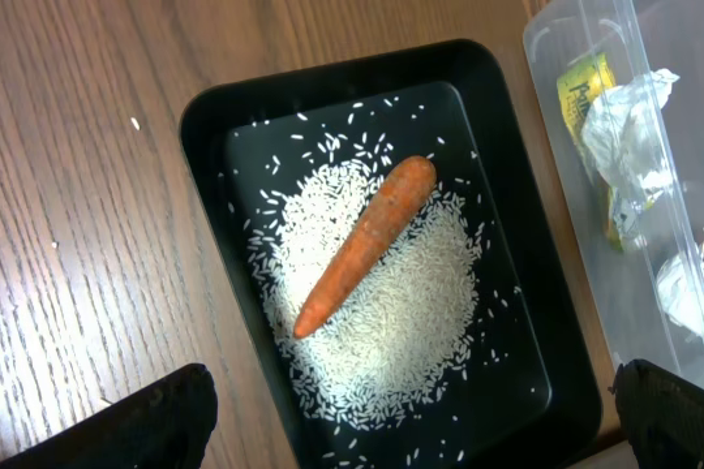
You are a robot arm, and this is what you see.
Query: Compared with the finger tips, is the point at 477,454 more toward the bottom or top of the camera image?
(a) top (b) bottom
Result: b
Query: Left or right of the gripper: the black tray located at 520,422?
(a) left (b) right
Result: b
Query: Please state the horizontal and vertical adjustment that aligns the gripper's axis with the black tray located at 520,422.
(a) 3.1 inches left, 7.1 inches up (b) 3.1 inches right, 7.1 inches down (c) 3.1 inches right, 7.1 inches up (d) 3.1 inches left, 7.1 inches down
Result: b
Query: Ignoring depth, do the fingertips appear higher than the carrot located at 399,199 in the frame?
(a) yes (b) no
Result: b
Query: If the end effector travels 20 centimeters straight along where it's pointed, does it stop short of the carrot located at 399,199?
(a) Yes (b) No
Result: b
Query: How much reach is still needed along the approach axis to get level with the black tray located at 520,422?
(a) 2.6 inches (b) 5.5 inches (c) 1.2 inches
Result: b
